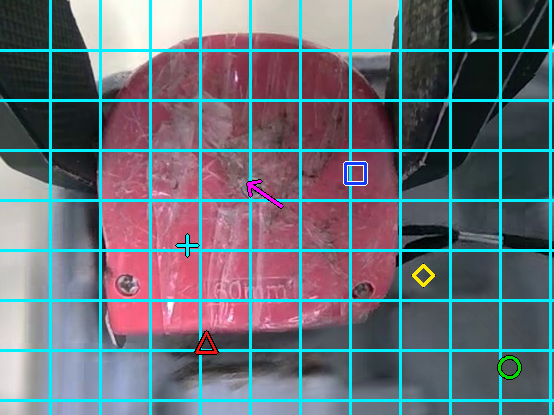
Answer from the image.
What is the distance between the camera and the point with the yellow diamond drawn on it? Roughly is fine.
10cm
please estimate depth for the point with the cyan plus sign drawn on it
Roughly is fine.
9cm
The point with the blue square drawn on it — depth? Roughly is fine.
8cm
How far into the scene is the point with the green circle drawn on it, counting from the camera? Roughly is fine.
10cm
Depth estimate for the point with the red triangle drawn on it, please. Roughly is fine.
10cm
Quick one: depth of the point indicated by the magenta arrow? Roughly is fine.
8cm
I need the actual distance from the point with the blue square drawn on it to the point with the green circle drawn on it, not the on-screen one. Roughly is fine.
5cm
